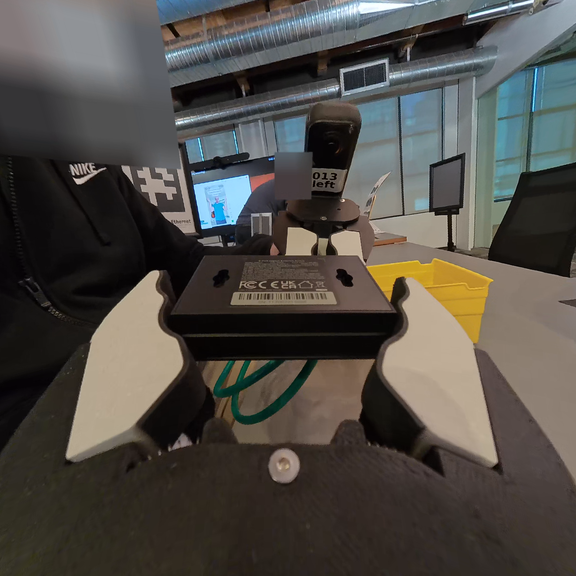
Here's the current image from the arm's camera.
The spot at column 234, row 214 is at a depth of 149.2 inches.
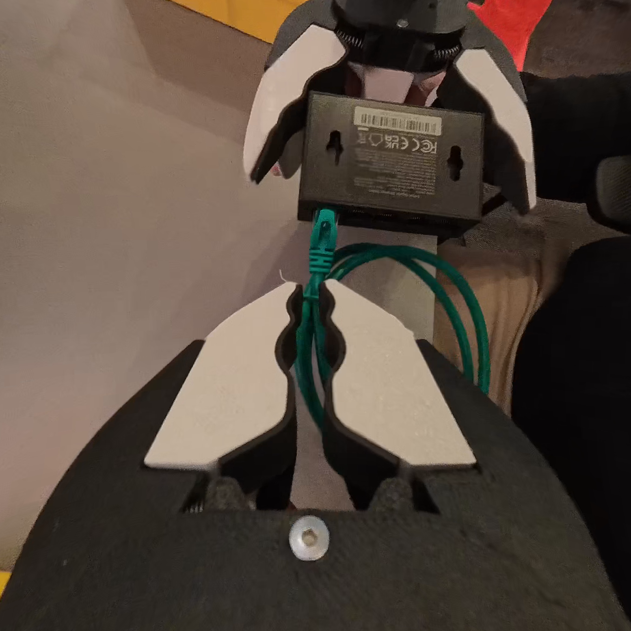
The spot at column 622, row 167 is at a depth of 11.7 inches.
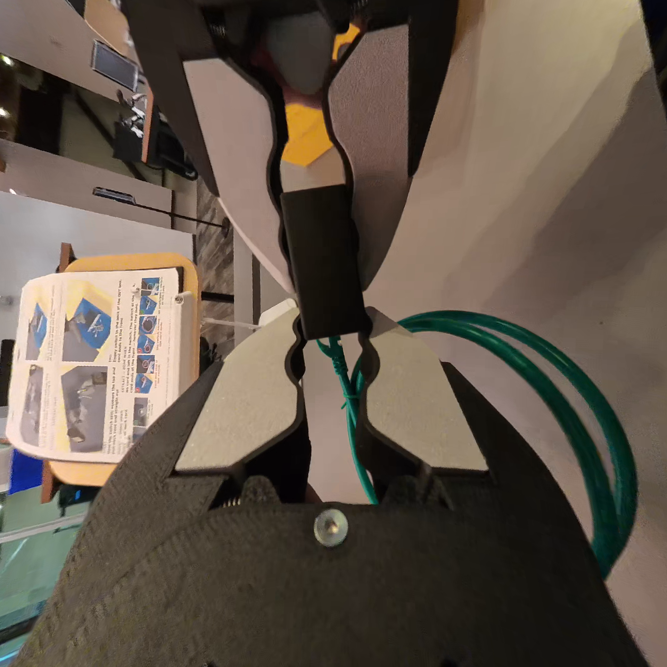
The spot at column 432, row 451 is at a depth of 2.6 inches.
